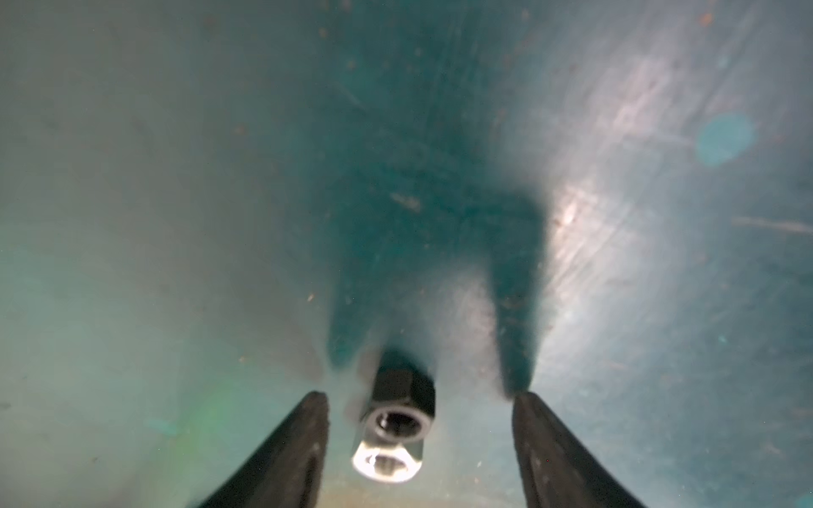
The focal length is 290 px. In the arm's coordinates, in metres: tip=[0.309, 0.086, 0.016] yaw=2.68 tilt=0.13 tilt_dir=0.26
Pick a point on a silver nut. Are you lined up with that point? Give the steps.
Silver nut: at (387, 462)
Where the gripper would land: (411, 412)
Gap right in the image ≈ -0.008 m
Gap up in the image ≈ -0.022 m
Image right, in the arm's axes = (cos(yaw), sin(yaw)) = (cos(2.68), sin(2.68)) = (-0.895, 0.445)
Image up, in the arm's axes = (-sin(yaw), cos(yaw)) = (-0.445, -0.895)
Move = gap right × image right + gap up × image up = -0.008 × (-0.895, 0.445) + (-0.022) × (-0.445, -0.895) = (0.017, 0.016) m
Target = tip + move = (0.309, 0.086) + (0.017, 0.016) = (0.326, 0.102) m
Length of the move = √(0.017² + 0.016²) = 0.023 m
Lined up (within 0.02 m)? 0.023 ≥ 0.02, so no
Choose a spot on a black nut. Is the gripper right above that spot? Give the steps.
Black nut: at (402, 387)
Where the gripper would land: (411, 412)
Gap right in the image ≈ -0.003 m
Gap up in the image ≈ 0.012 m
Image right, in the arm's axes = (cos(yaw), sin(yaw)) = (cos(2.68), sin(2.68)) = (-0.895, 0.445)
Image up, in the arm's axes = (-sin(yaw), cos(yaw)) = (-0.445, -0.895)
Move = gap right × image right + gap up × image up = -0.003 × (-0.895, 0.445) + 0.012 × (-0.445, -0.895) = (-0.003, -0.012) m
Target = tip + move = (0.309, 0.086) + (-0.003, -0.012) = (0.306, 0.074) m
Length of the move = √((-0.003)² + (-0.012)²) = 0.012 m
Lined up (within 0.02 m)? 0.012 < 0.02, so yes
